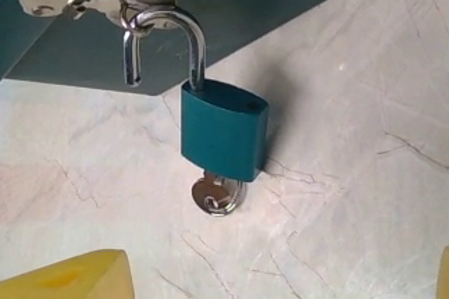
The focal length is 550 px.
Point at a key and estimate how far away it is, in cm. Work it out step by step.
Pixel: (214, 195)
Edge pixels: (191, 189), (241, 202)
Apparent size = sqrt((241 - 191)^2 + (202 - 189)^2) = 52 px
True size ≈ 1.6 cm
Depth = focal length * true size / apparent size = 550 * 1.6 / 52 = 16.9 cm
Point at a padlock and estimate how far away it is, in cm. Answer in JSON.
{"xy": [225, 131], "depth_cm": 14.5}
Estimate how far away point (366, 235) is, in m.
0.12
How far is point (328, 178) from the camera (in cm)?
13.7
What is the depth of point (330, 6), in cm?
14.6
